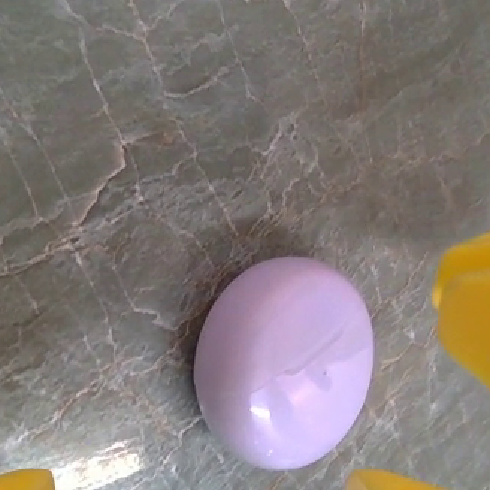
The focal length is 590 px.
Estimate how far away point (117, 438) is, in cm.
12.5
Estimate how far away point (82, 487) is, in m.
0.12
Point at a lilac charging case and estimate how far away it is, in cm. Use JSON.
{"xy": [284, 362], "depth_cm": 12.4}
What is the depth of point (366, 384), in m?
0.14
